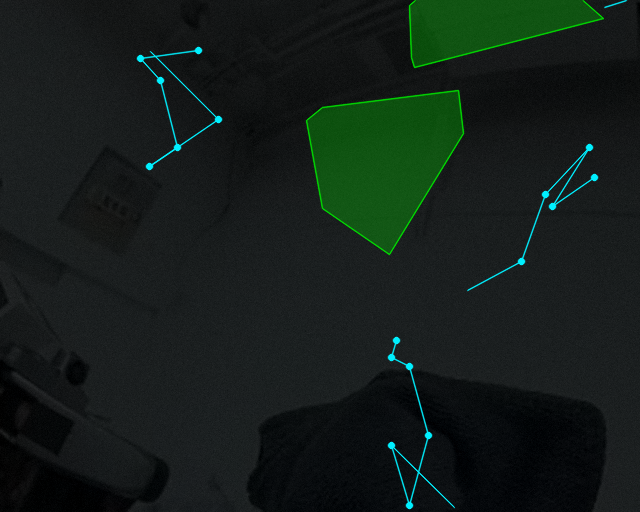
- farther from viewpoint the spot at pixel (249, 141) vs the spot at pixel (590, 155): The spot at pixel (249, 141).
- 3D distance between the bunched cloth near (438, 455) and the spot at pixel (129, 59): 2.96 m.
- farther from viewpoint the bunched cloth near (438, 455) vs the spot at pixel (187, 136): The spot at pixel (187, 136).
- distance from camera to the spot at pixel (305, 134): 2.66 m.
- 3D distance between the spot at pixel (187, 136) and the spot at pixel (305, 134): 0.83 m.
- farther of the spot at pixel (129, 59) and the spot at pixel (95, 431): The spot at pixel (129, 59).
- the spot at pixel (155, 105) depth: 2.50 m.
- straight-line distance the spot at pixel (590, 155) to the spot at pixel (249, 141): 2.44 m.
